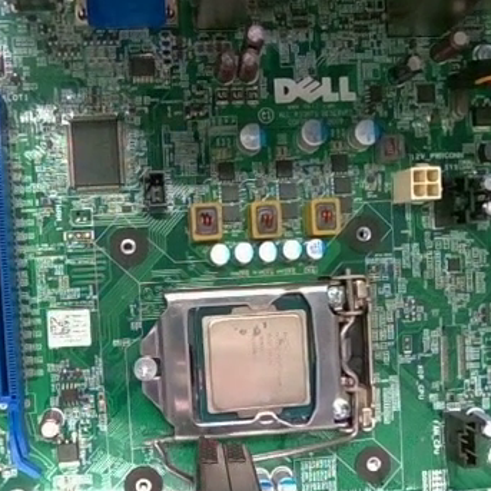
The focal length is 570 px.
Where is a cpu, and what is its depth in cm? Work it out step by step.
Location: (255, 362)
Endpoints: (205, 363), (308, 359)
Size in pixels = sqrt((308 - 205)^2 + (363 - 359)^2) = 103 px
Physical size ≈ 3.2 cm
Depth = focal length * physical size / size in pixels = 570 * 3.2 / 103 = 17.7 cm
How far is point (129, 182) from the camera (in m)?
0.176
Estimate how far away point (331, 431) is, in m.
0.184
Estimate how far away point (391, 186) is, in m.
0.183
